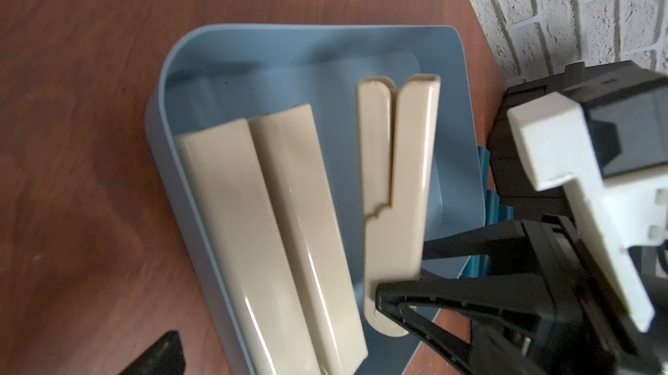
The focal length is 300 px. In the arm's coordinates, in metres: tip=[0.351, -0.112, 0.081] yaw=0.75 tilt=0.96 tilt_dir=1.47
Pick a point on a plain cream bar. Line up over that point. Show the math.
Plain cream bar: pixel (218, 157)
Going straight down, the gripper lands at: (274, 309)
Offset right in the image ≈ -0.027 m
Offset up in the image ≈ 0.054 m
Image right, in the arm's axes = (cos(yaw), sin(yaw)) = (cos(0.75), sin(0.75)) = (0.732, 0.682)
Image up, in the arm's axes = (-sin(yaw), cos(yaw)) = (-0.682, 0.732)
Move = offset right · image right + offset up · image up = -0.027 · (0.732, 0.682) + 0.054 · (-0.682, 0.732) = (-0.057, 0.021) m
Target = tip + move = (0.351, -0.112) + (-0.057, 0.021) = (0.294, -0.091) m
Distance to move = √((-0.057)² + 0.021²) = 0.061 m
Lined up before the move (within 0.02 m)? 0.061 ≥ 0.02, so no
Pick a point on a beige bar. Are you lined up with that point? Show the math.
Beige bar: pixel (395, 223)
Going straight down, the gripper lands at: (274, 309)
Offset right in the image ≈ 0.055 m
Offset up in the image ≈ 0.028 m
Image right, in the arm's axes = (cos(yaw), sin(yaw)) = (cos(0.75), sin(0.75)) = (0.732, 0.682)
Image up, in the arm's axes = (-sin(yaw), cos(yaw)) = (-0.682, 0.732)
Move = offset right · image right + offset up · image up = 0.055 · (0.732, 0.682) + 0.028 · (-0.682, 0.732) = (0.021, 0.058) m
Target = tip + move = (0.351, -0.112) + (0.021, 0.058) = (0.372, -0.054) m
Distance to move = √(0.021² + 0.058²) = 0.062 m
Lined up (within 0.02 m)? 0.062 ≥ 0.02, so no
